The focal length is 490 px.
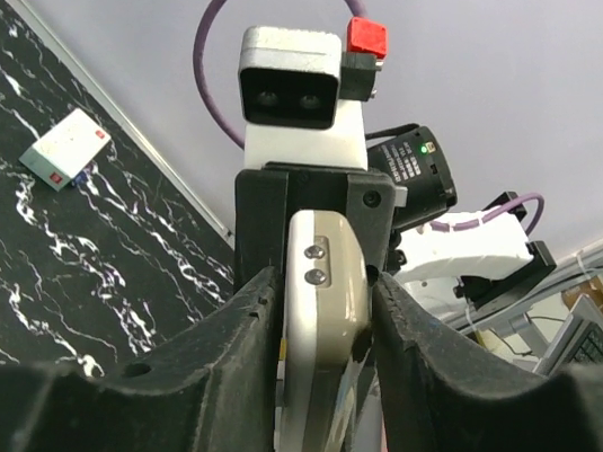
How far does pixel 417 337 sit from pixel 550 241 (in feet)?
2.59

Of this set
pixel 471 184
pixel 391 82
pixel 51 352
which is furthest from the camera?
pixel 471 184

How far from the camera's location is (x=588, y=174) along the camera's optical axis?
71.6 cm

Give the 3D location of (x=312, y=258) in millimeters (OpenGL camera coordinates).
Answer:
(3, -8, -116)

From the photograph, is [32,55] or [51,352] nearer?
[51,352]

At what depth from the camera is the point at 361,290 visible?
4.42 inches

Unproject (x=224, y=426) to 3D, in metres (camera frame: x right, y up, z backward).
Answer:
(-0.012, -0.031, -0.078)

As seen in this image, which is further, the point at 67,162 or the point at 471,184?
the point at 471,184

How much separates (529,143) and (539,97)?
0.07 meters

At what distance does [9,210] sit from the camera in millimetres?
546

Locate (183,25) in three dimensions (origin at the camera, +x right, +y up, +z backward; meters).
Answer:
(-0.179, 0.305, -0.746)

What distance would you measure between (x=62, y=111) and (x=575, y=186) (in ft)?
2.50

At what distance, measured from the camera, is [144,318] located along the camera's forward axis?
0.61m

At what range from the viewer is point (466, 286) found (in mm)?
531

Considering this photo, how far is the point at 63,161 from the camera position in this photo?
597 millimetres

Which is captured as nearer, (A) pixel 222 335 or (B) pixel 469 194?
(A) pixel 222 335

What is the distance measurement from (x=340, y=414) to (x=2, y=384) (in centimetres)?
10.1

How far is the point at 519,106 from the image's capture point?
0.69 meters

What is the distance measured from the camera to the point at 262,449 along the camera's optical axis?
11.8cm

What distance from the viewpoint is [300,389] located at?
0.11m

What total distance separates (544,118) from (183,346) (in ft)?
2.40

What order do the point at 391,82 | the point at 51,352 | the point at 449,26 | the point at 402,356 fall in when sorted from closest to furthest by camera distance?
the point at 402,356 → the point at 51,352 → the point at 449,26 → the point at 391,82

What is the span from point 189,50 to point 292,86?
0.62 meters
